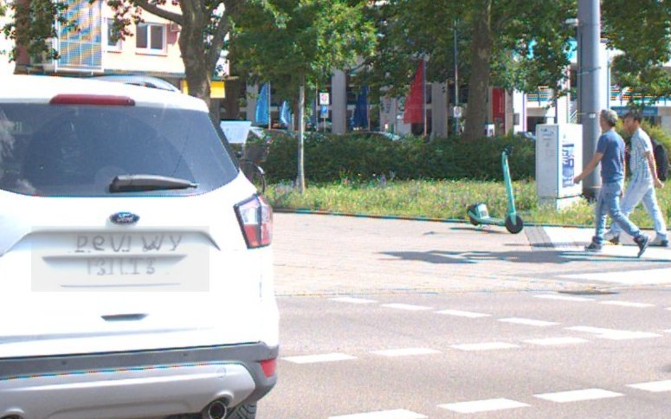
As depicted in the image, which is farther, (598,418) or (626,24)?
(626,24)

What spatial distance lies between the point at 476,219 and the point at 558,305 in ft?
28.4

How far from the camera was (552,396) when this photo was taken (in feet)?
26.1

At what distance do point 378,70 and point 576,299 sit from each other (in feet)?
104

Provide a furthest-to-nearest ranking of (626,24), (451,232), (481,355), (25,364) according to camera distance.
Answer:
(626,24), (451,232), (481,355), (25,364)

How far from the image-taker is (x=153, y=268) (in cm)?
503

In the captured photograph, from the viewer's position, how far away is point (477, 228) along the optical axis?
787 inches

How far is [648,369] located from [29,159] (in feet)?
17.1

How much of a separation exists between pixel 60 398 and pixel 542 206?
57.5 feet

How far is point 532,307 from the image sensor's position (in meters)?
12.3

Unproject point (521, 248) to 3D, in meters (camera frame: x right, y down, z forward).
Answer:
(2.33, 0.45, 17.83)

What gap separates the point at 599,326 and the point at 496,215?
30.7 feet

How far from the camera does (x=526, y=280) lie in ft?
48.7

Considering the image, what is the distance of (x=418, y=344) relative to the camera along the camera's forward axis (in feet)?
32.5

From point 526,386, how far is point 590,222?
42.3 feet

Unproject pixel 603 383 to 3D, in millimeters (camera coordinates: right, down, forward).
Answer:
(1577, 968, 8416)

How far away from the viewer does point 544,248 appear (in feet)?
58.2

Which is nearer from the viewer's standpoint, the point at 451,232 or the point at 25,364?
the point at 25,364

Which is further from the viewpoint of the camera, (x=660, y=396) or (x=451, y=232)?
(x=451, y=232)

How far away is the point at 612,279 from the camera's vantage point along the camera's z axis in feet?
49.8

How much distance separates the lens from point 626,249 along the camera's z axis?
17.7 meters

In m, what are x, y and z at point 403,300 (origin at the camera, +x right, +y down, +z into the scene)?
(0.60, 0.79, 12.75)

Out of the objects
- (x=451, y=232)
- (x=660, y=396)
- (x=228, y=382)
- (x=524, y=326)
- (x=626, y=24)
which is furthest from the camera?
(x=626, y=24)
